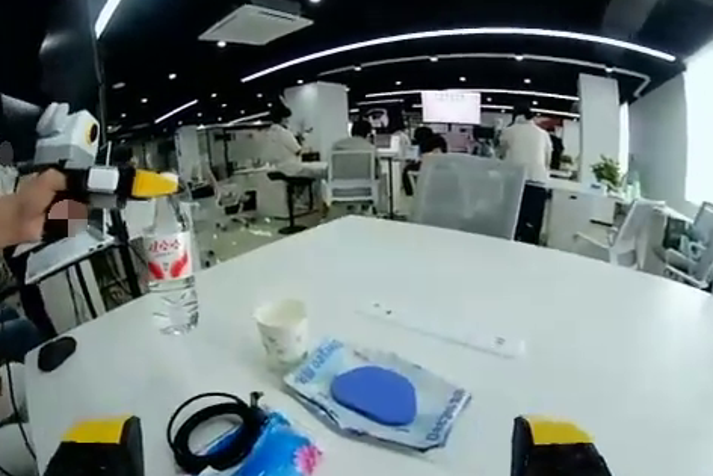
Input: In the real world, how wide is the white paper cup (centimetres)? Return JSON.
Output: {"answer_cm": 6.1}
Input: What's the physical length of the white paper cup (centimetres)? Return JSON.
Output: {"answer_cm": 9.7}
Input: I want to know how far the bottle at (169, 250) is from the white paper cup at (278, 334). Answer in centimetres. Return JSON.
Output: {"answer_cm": 17.4}
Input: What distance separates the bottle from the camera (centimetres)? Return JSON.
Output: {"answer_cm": 30.6}
